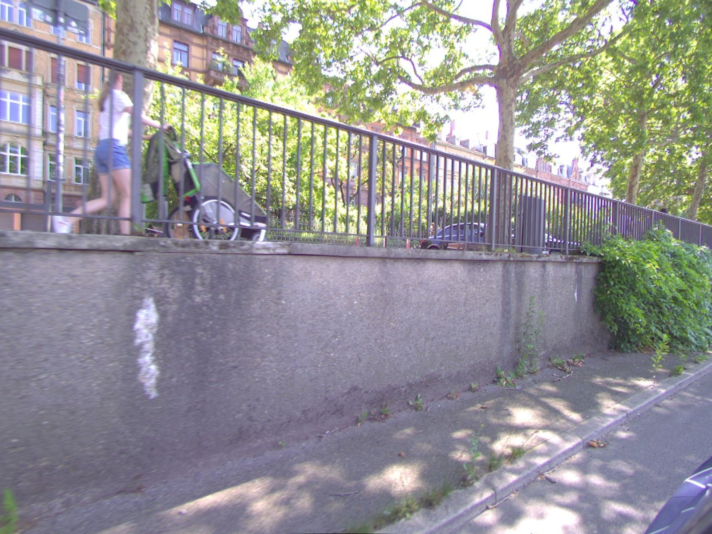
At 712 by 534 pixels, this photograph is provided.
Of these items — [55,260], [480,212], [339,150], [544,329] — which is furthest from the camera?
[544,329]

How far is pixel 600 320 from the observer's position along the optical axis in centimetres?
701

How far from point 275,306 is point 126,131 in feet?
7.48

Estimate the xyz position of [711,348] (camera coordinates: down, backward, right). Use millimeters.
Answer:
(1300, -7529, 5922)

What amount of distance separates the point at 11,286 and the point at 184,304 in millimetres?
871

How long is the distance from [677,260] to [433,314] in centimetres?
684

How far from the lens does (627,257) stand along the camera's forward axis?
266 inches

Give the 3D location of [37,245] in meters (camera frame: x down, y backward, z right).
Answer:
(-0.10, -2.19, -1.62)

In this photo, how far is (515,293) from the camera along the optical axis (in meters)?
5.34

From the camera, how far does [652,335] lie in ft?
24.2

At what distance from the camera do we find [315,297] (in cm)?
339

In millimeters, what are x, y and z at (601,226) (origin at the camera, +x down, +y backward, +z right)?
(-646, -7470, 4095)

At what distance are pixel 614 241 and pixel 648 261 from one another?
1.78ft

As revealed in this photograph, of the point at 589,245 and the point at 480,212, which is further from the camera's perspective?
the point at 589,245

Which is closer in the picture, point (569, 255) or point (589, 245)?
point (569, 255)

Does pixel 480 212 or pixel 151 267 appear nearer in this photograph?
pixel 151 267

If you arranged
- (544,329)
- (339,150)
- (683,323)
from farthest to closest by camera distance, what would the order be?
(683,323) → (544,329) → (339,150)

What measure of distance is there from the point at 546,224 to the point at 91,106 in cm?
612

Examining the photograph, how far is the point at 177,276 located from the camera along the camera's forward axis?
2705mm

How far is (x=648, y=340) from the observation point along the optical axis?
7.51 metres

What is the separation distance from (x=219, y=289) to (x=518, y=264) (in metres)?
3.80

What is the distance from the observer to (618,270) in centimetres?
688

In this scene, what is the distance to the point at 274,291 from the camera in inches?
124
